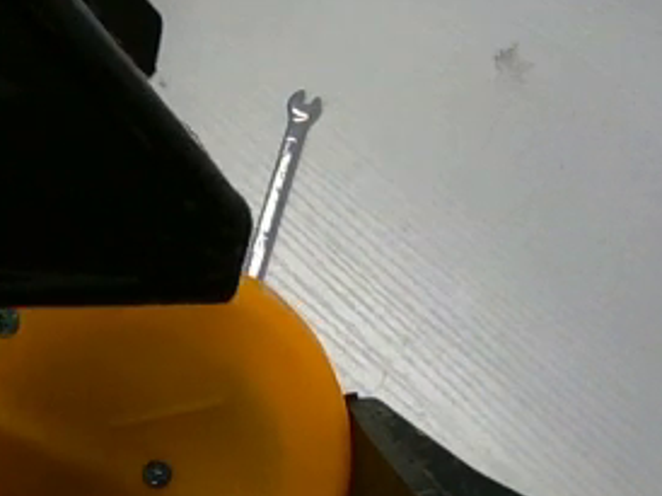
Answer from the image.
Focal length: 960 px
Input: i need the depth for the point at (194, 39)
Output: Approximately 45.0 cm.
Input: Estimate the distance from the camera to the point at (250, 298).
Output: Estimated at 13.1 cm.
Input: What's the depth of the point at (501, 395) in this frame?
Output: 36.7 cm.
Input: how about the point at (597, 373), is it farther than 20 cm from the camera
Output: yep
Input: How far away does the point at (312, 269) sit from the point where this was shot?
Output: Looks like 39.4 cm.
Input: Let me know the depth of the point at (636, 160).
Output: It's roughly 40.6 cm from the lens.
Input: distance camera the point at (421, 146)
Output: 41.5 cm or so.
Input: What's the length of the vector from the point at (312, 269) to the point at (421, 146)?
Output: Best guess: 7.1 cm.
